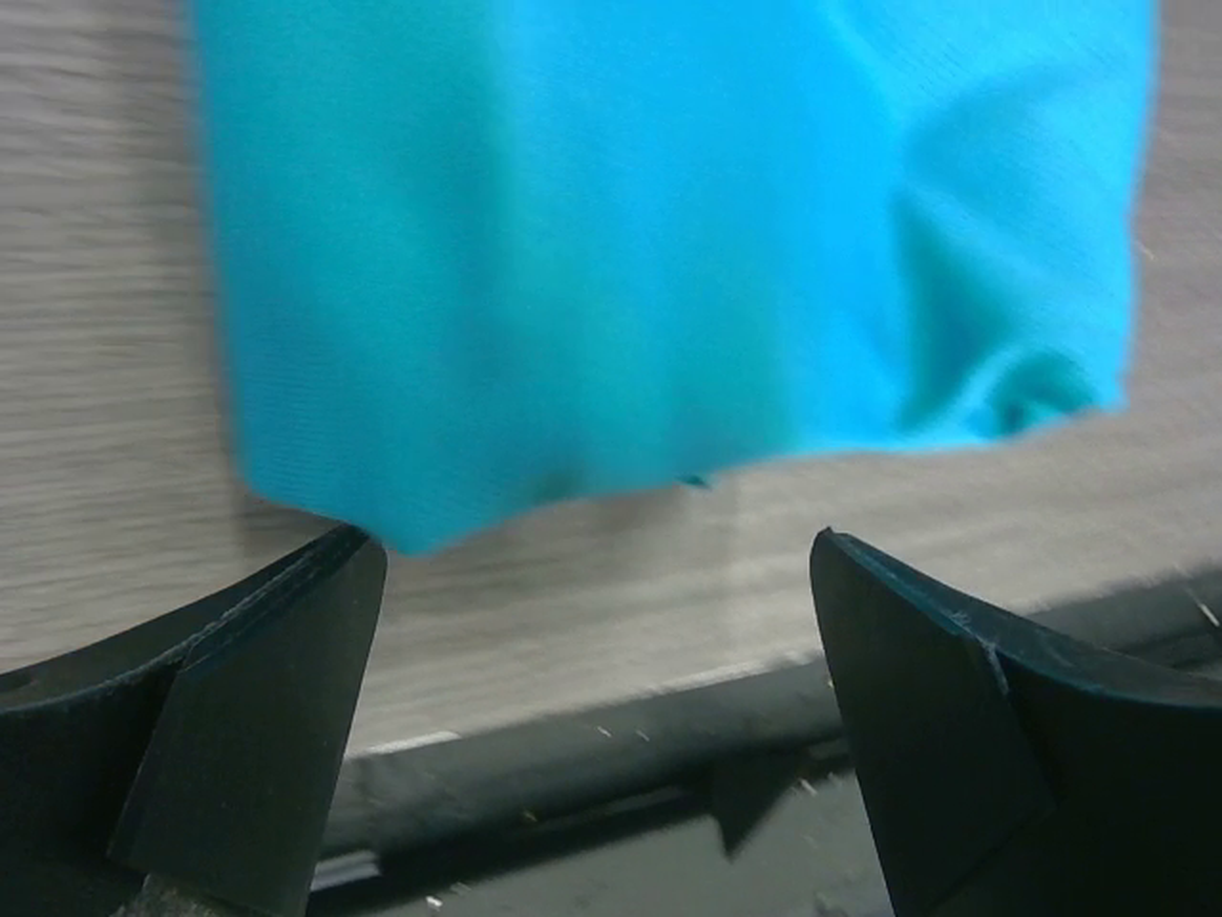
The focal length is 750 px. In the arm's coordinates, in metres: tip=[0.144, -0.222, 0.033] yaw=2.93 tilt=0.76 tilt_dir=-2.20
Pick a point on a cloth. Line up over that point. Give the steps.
Cloth: pixel (701, 266)
Spot straight below the gripper: (560, 524)
Offset right in the image: about 0.014 m
Offset up in the image: about 0.054 m
Image right, in the arm's axes = (cos(yaw), sin(yaw)) = (cos(2.93), sin(2.93)) = (-0.978, 0.210)
Image up, in the arm's axes = (-sin(yaw), cos(yaw)) = (-0.210, -0.978)
Move = offset right * image right + offset up * image up = 0.014 * (-0.978, 0.210) + 0.054 * (-0.210, -0.978) = (-0.025, -0.050) m
New position = tip + move = (0.144, -0.222) + (-0.025, -0.050) = (0.119, -0.272) m
Length of the move = sqrt((-0.025)^2 + (-0.050)^2) = 0.056 m
Already lined up (within 0.02 m)? 0.056 >= 0.02, so no
